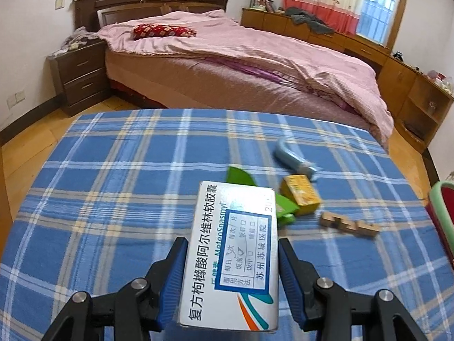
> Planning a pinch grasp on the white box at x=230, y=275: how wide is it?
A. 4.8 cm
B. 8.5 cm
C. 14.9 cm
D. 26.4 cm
A
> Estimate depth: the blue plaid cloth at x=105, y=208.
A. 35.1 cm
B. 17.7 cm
B
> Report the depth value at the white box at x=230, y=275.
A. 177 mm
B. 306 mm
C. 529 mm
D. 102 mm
D
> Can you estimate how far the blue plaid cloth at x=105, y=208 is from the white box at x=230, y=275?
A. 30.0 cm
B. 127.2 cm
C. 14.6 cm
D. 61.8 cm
C
